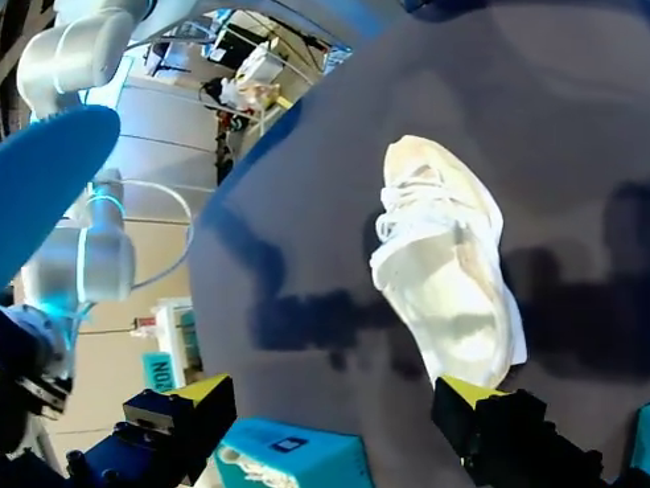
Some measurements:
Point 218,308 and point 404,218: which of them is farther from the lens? Point 218,308
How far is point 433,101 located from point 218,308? 0.706 m
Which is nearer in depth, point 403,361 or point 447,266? Point 447,266
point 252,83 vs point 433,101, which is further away Point 252,83
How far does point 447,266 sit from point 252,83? 2.332 m
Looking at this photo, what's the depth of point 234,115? 2.333 m
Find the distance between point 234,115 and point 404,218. 2.581 m
